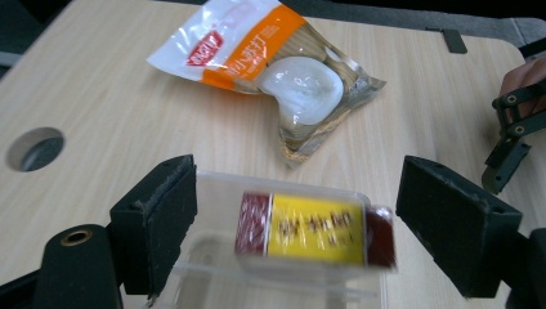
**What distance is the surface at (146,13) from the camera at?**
Somewhere near 370 millimeters.

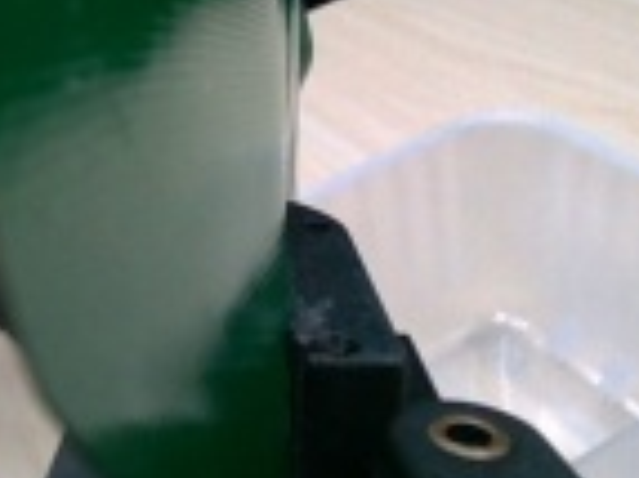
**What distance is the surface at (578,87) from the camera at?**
Somewhere near 527 millimeters.

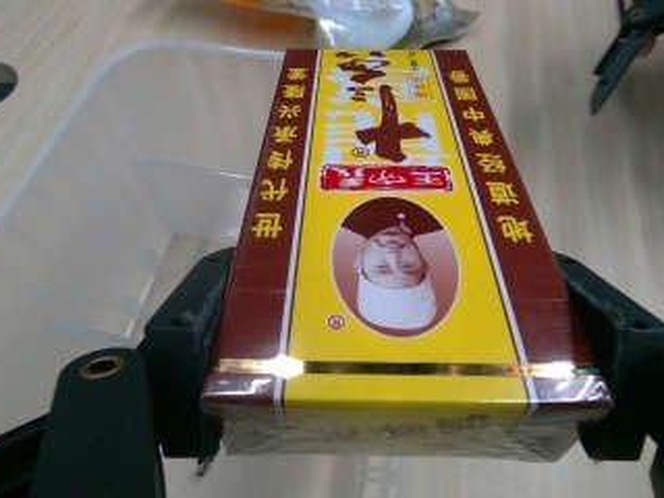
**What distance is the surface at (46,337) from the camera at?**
Somewhere near 172 millimeters.

